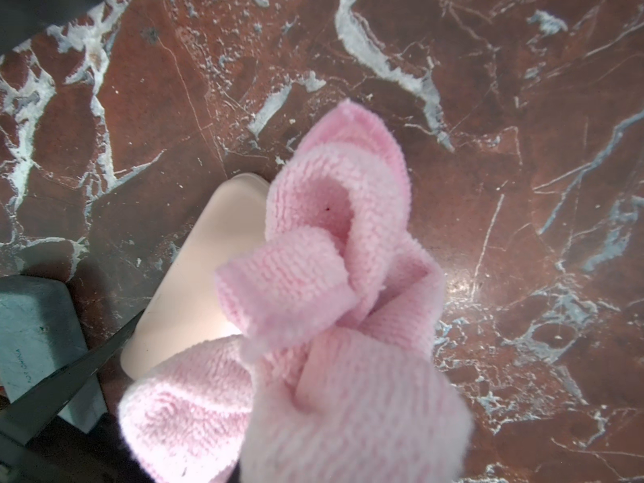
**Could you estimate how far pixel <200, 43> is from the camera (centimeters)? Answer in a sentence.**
Seen from the camera, pixel <200, 43> lies at a depth of 14.7 cm.

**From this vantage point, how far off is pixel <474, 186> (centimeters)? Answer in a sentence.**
In camera coordinates, pixel <474, 186> has a depth of 15.4 cm.

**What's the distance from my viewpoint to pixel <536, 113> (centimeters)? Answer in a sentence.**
The range from the camera to pixel <536, 113> is 14.0 cm.

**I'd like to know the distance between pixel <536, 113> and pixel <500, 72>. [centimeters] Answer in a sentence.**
A string stretched from pixel <536, 113> to pixel <500, 72> would measure 2.6 cm.

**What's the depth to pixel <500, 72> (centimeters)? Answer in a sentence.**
Looking through the camera, pixel <500, 72> is about 13.7 cm away.

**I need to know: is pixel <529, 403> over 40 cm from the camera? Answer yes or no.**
No

